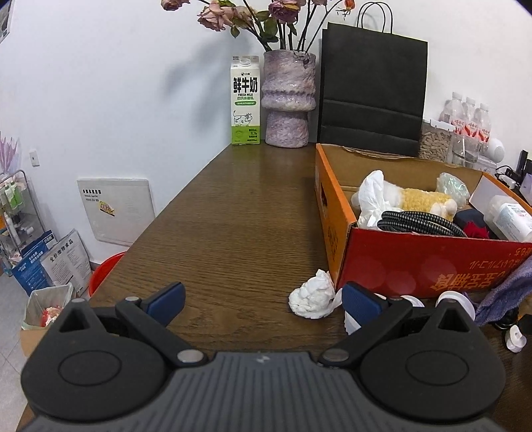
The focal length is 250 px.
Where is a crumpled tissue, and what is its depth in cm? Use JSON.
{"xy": [312, 295], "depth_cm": 17.1}
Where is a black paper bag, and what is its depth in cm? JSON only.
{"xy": [372, 96], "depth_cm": 48.8}
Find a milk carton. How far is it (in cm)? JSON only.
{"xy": [245, 99], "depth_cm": 55.3}
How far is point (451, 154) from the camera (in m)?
0.506
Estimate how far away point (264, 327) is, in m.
0.172
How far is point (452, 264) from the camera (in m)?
0.154
